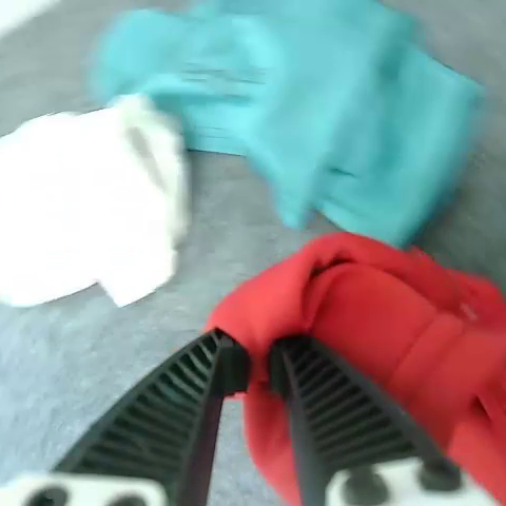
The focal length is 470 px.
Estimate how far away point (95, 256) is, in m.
0.323
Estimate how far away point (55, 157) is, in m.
0.319
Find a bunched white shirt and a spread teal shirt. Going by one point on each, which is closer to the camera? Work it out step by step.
Bunched white shirt: pixel (83, 211), depth ≈ 31.5 cm
Spread teal shirt: pixel (315, 116), depth ≈ 27.3 cm
Compare the depths: 27.3 < 31.5
Closer to the camera: spread teal shirt
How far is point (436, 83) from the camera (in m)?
0.276
